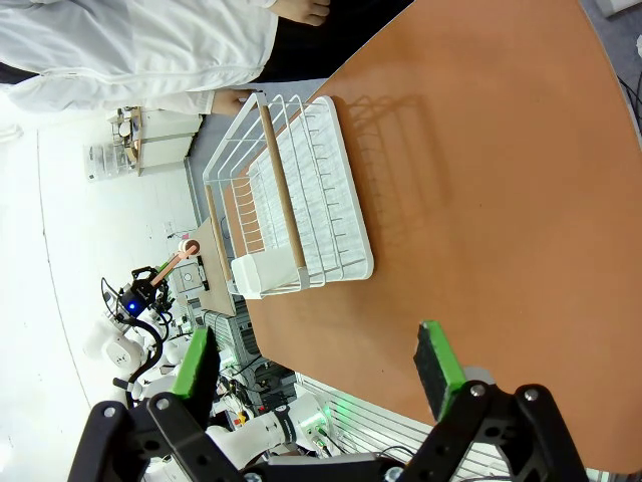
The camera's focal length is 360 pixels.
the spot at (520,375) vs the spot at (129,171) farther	The spot at (129,171)
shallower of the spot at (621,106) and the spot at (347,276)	The spot at (621,106)
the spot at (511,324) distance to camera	377 millimetres
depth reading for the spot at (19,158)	2952 millimetres
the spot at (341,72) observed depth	579 millimetres
